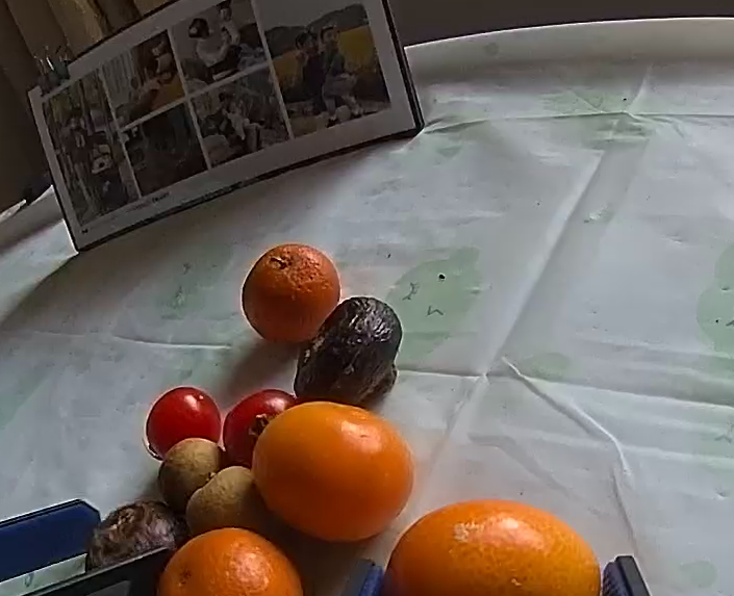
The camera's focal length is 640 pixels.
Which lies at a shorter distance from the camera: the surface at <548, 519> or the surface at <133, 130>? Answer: the surface at <548, 519>
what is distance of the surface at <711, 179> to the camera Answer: 23.7 cm
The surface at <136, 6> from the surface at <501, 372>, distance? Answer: 86.5 cm
